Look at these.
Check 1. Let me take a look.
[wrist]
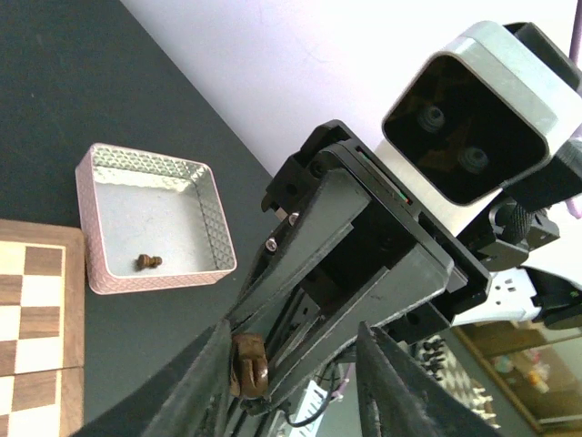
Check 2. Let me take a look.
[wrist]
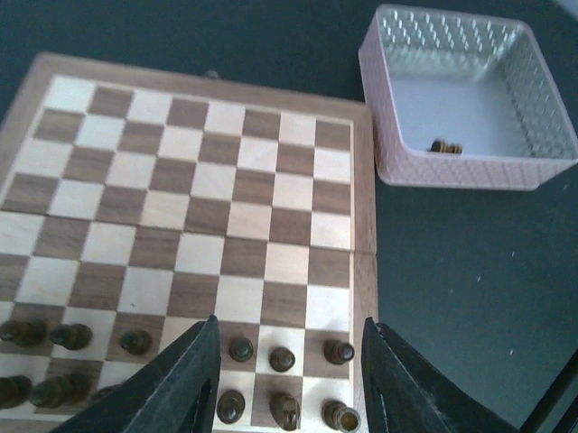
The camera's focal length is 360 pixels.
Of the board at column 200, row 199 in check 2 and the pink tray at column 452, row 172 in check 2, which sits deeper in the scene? the pink tray
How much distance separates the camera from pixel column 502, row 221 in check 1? 24.2 cm
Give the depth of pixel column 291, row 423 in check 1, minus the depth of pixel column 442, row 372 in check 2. 20.7 cm
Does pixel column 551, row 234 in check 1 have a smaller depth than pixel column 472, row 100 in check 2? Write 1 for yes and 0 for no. 1
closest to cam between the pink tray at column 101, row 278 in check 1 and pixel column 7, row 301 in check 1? pixel column 7, row 301 in check 1
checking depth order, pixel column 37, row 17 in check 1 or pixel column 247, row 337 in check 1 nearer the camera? pixel column 247, row 337 in check 1
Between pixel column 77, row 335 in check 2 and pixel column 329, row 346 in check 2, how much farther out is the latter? 3.2 cm
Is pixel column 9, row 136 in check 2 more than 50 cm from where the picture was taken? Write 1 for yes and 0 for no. 0
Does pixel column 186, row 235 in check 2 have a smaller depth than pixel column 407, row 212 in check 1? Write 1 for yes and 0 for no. 0
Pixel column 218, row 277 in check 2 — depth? 24.1 cm
